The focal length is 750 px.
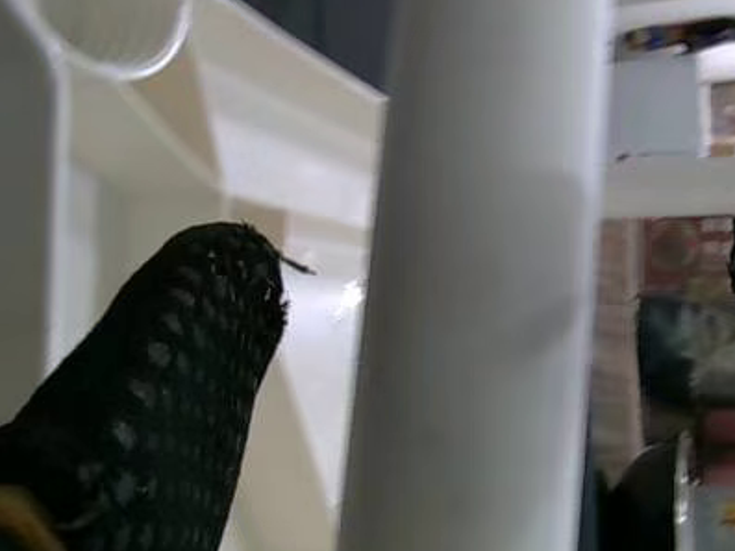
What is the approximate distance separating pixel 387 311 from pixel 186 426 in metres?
0.024

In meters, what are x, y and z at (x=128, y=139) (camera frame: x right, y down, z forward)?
(-0.058, -0.034, 0.187)

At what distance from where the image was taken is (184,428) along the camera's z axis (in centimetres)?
7.3

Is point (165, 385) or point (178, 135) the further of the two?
point (178, 135)

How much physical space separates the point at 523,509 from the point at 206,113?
0.152 meters

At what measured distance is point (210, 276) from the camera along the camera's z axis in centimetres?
8.3

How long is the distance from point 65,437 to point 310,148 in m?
0.235

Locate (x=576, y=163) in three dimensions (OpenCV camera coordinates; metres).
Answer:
(0.023, -0.012, 0.080)

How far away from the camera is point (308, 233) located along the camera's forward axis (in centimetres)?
29.9

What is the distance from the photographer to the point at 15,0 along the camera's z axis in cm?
15.1

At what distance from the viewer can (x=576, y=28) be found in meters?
0.086

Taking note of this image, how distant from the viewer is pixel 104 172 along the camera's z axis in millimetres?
186

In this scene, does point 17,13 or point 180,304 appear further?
point 17,13

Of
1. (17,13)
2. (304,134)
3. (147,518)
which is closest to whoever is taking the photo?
(147,518)

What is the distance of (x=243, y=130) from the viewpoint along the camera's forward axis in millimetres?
246

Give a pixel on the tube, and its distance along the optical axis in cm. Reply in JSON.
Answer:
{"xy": [491, 237], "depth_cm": 7.9}

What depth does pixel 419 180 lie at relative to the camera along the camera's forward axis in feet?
0.273
